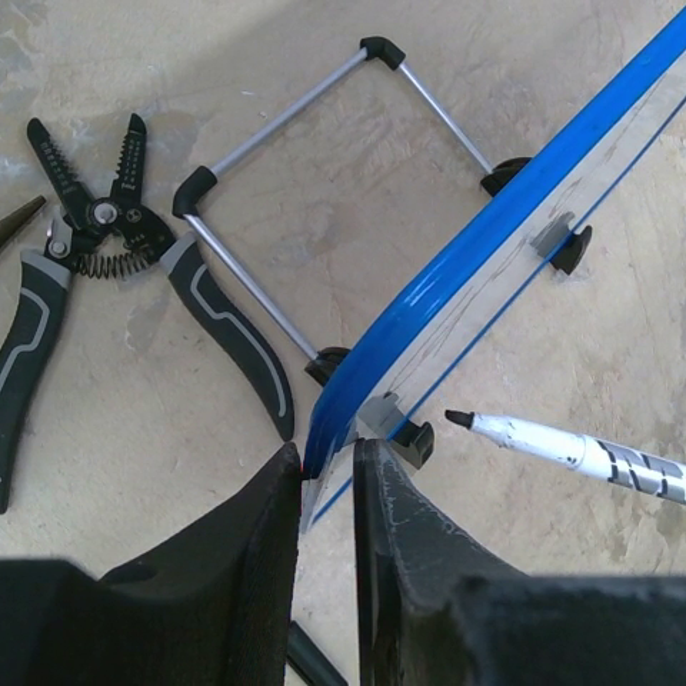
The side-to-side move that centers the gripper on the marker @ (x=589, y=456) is 2.4 inches right.
